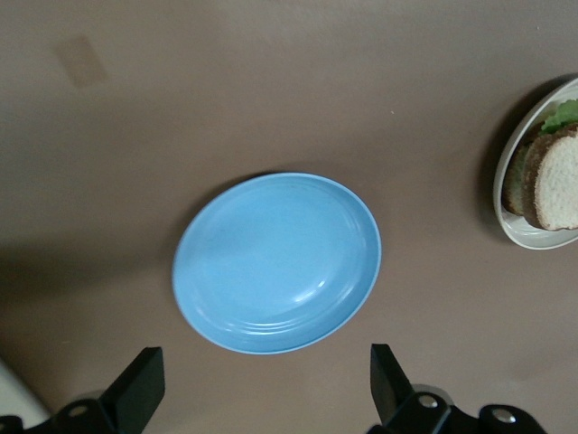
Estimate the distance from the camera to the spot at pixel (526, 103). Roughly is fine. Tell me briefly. 35 cm.
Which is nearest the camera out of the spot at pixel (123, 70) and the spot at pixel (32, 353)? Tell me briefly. Should be the spot at pixel (123, 70).
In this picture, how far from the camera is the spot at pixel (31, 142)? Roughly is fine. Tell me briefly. Its depth is about 25 cm.
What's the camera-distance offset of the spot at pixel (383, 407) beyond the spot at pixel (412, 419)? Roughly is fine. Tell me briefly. About 3 cm.
